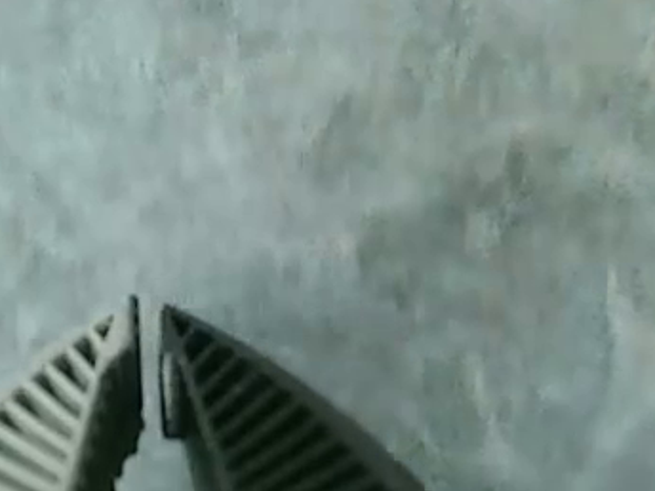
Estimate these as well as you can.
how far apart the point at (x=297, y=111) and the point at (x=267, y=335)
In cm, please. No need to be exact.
about 5 cm
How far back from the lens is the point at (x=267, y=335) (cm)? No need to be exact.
about 18 cm
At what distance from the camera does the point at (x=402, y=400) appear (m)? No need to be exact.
about 0.18 m
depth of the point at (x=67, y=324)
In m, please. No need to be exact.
about 0.18 m
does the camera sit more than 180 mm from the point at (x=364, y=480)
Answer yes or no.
no
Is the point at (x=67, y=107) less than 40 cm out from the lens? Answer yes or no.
yes
